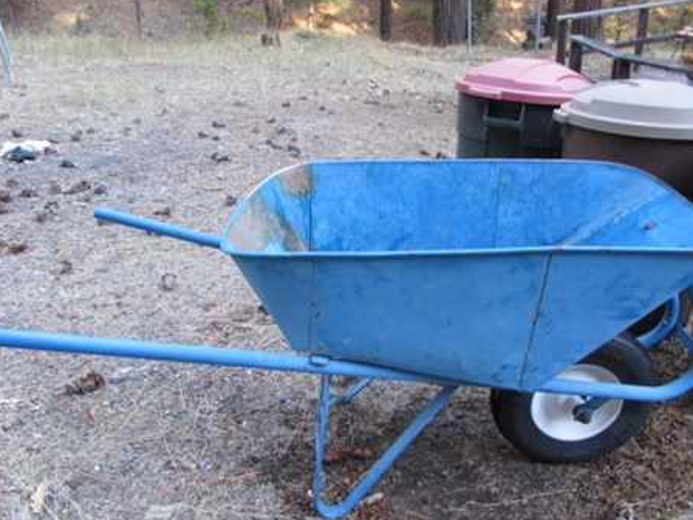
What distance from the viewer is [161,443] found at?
2548 millimetres

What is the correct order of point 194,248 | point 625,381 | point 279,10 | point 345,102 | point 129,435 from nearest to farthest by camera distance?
point 625,381 < point 129,435 < point 194,248 < point 345,102 < point 279,10

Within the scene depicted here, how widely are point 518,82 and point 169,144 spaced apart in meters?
3.86

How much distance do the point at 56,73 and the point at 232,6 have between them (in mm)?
15145

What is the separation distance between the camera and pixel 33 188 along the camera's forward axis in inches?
203

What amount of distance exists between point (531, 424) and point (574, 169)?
0.97 metres

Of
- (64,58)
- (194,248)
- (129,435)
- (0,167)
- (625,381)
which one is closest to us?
(625,381)

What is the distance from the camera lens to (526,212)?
8.20ft

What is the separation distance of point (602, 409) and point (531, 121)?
1.82 m

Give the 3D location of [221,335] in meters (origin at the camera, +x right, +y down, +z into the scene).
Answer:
(-0.63, 0.38, 3.29)

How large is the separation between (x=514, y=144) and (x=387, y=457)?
7.73 ft

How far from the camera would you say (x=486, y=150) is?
152 inches

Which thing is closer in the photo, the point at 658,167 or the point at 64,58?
the point at 658,167

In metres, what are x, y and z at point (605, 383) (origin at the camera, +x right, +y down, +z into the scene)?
(0.87, 0.41, 2.09)

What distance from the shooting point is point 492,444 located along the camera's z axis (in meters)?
2.44

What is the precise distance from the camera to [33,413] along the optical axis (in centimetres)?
272

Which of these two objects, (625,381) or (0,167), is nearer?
(625,381)

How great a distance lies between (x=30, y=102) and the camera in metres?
7.48

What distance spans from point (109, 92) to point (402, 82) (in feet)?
13.7

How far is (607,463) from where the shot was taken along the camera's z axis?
7.53ft

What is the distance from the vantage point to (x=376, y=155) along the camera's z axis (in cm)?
605

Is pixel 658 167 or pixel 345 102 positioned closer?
pixel 658 167

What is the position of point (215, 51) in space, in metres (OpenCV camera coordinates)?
(-2.34, -3.74, 11.73)
